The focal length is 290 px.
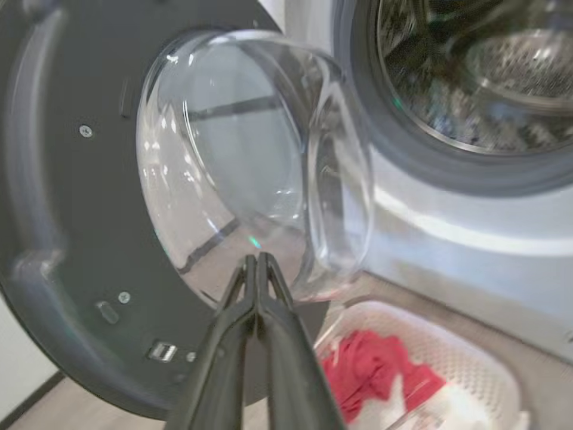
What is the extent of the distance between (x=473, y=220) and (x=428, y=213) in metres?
0.061

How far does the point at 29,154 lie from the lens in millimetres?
131

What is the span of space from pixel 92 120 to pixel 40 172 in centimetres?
4.0

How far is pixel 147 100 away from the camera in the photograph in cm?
17.7

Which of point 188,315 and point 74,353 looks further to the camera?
point 188,315

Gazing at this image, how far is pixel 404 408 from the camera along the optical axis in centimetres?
51.8

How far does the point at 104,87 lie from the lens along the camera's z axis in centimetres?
15.6

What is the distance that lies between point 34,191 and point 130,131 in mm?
62

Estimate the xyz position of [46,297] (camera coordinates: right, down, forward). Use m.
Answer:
(-0.126, 0.044, 0.139)

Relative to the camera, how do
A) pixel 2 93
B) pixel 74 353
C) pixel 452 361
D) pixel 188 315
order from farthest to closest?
pixel 452 361, pixel 188 315, pixel 74 353, pixel 2 93

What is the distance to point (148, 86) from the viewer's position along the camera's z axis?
17.7 centimetres

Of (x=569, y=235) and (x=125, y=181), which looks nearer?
(x=125, y=181)

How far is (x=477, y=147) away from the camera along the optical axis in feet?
1.185

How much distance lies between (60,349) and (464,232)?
1.614ft

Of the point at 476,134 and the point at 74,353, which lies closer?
the point at 74,353

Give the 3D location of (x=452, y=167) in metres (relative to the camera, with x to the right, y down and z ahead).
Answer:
(0.215, -0.062, 0.402)

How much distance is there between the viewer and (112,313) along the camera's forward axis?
16.6 cm

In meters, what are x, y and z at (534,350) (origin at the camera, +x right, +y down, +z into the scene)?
(0.403, 0.221, 0.501)

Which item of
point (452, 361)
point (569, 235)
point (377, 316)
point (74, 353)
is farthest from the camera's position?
point (377, 316)

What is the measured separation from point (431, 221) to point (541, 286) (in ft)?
0.511

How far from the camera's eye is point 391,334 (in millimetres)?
550

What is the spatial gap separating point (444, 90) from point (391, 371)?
0.463m

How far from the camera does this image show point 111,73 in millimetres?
160
